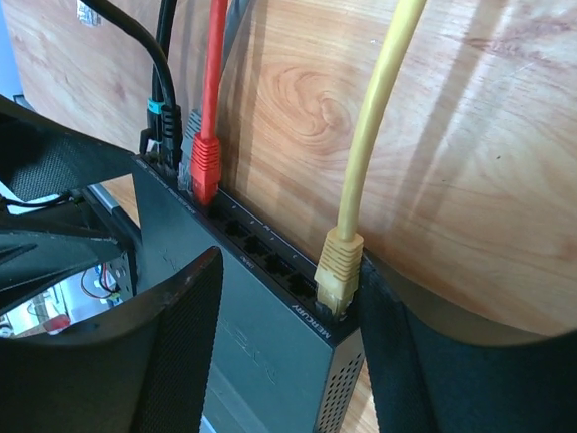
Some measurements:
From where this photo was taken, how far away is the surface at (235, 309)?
17.8 cm.

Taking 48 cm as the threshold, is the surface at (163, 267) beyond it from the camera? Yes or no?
No.

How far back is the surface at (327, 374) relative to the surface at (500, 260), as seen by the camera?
3.3 cm.

